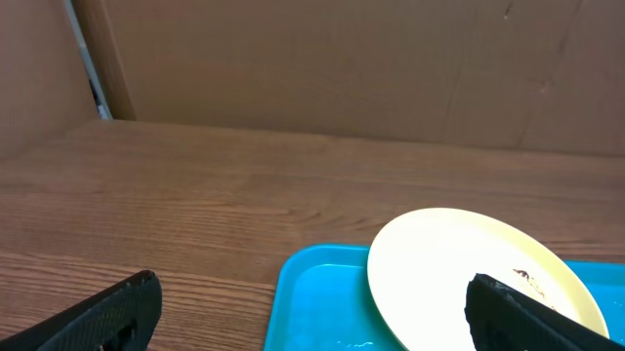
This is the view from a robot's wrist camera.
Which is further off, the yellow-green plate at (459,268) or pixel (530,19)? pixel (530,19)
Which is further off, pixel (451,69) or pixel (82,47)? pixel (82,47)
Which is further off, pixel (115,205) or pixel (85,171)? pixel (85,171)
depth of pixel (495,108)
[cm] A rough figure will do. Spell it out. fifty-six centimetres
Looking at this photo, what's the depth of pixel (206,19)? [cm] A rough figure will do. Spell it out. fifty-seven centimetres
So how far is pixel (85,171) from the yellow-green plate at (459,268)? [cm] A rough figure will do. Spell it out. fifty-three centimetres
